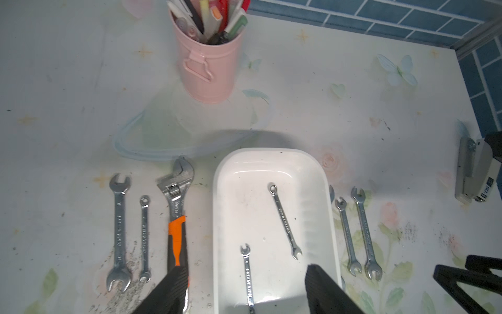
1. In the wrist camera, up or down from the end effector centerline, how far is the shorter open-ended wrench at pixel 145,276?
Down 0.151 m
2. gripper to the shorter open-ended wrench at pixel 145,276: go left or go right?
Left
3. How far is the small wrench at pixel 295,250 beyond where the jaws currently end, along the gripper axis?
0.136 m
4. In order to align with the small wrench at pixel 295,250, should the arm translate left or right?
Right
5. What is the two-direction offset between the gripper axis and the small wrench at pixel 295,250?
Right 0.081 m, then down 0.159 m
